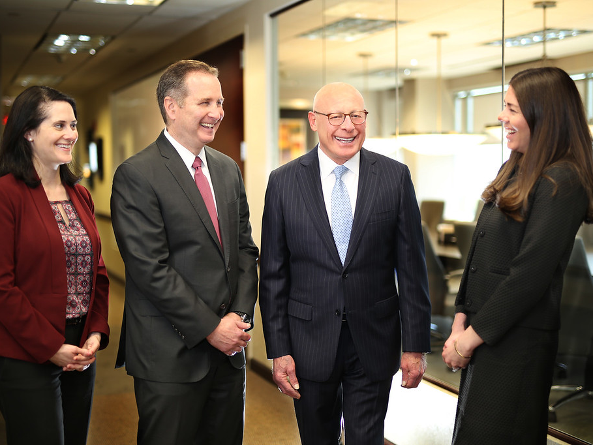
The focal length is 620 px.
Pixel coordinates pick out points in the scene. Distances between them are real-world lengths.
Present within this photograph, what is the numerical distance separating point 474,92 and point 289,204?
1.44 m

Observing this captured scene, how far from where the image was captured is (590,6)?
2.57 m

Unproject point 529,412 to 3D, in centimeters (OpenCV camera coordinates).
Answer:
(71, 58, 187)

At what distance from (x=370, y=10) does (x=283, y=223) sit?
2.14 metres

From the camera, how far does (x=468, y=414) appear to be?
1.94 meters

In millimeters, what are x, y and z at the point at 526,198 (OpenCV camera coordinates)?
(681, -71, 1823)

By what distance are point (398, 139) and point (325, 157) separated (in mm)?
1533

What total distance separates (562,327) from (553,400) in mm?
406

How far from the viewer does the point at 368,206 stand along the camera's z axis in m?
2.16

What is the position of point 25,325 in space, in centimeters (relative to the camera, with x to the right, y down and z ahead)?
(-89, 34, 202)

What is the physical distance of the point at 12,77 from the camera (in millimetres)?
9677

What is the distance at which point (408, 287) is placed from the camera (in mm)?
2197

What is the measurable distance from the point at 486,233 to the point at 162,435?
1.29 metres

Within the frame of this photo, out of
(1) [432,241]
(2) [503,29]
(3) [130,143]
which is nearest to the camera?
(2) [503,29]

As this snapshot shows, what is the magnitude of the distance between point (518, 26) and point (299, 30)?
2.00 metres

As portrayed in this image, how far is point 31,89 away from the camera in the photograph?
215 centimetres

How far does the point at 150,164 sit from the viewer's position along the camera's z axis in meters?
2.12

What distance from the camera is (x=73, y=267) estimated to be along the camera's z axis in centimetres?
216

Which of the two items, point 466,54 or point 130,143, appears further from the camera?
point 130,143

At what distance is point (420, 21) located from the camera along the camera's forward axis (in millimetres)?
3481

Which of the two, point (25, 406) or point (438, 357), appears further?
point (438, 357)

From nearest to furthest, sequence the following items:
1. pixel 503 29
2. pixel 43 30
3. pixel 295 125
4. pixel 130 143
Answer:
pixel 503 29
pixel 295 125
pixel 43 30
pixel 130 143

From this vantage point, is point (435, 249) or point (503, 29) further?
point (435, 249)
